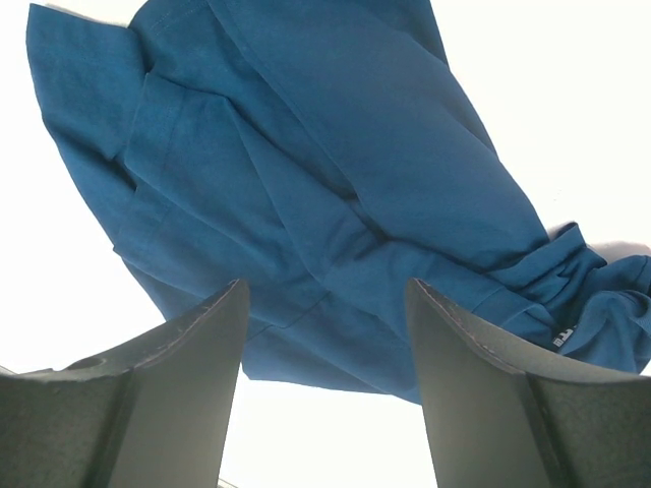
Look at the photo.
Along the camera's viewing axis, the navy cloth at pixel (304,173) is 11 inches out.
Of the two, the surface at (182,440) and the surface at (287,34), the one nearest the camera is the surface at (182,440).
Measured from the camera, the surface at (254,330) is 12 inches away.
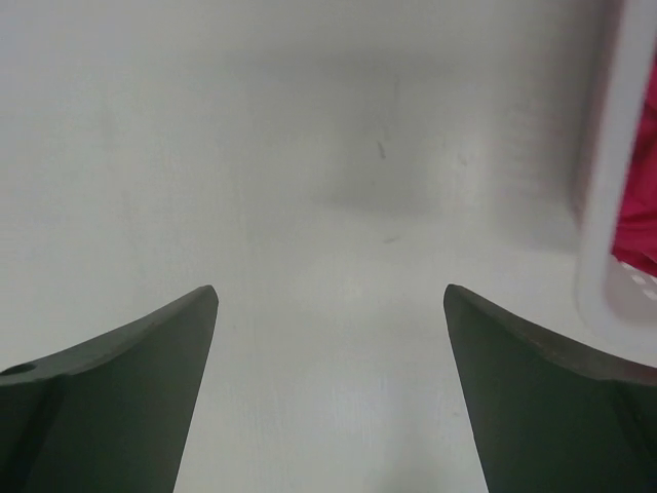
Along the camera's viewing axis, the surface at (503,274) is 12 inches out.
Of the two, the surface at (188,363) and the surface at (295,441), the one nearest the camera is the surface at (188,363).
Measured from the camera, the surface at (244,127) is 12 inches away.
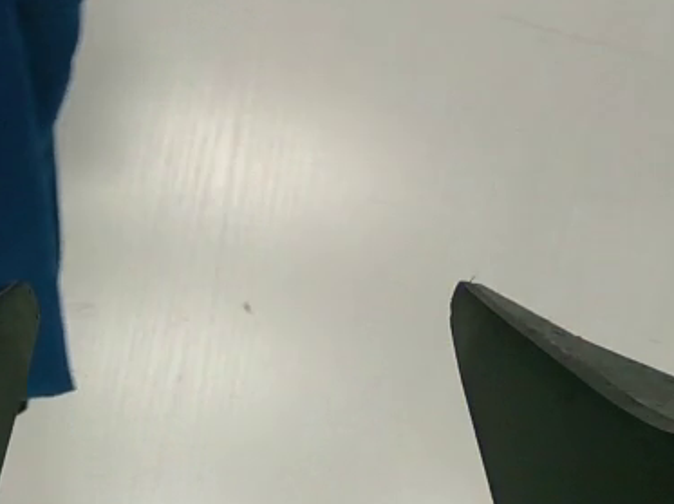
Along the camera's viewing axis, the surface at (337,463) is 16 inches out.
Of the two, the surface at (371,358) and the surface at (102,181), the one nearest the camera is the surface at (102,181).
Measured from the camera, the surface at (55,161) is 11 inches away.
